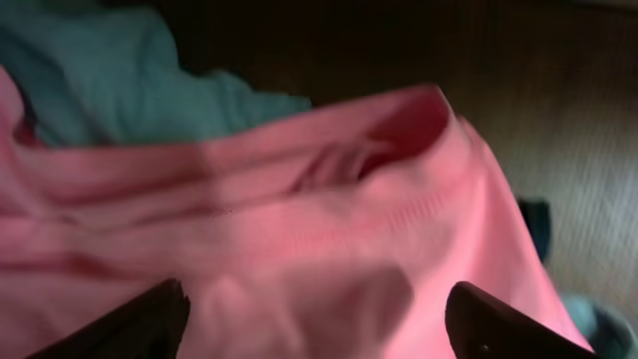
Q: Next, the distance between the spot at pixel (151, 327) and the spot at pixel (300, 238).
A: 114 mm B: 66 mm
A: B
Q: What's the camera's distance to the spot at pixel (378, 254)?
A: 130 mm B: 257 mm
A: A
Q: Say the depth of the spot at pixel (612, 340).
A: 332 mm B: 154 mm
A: B
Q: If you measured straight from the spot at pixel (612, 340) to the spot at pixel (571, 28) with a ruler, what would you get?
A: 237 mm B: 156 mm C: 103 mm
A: B
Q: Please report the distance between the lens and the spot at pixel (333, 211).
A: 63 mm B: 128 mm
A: B
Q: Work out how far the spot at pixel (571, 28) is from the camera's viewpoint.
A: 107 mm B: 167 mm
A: B
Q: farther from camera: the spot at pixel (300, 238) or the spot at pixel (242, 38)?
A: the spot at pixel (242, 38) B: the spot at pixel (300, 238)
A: A
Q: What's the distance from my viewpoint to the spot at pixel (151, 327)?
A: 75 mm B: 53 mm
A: A
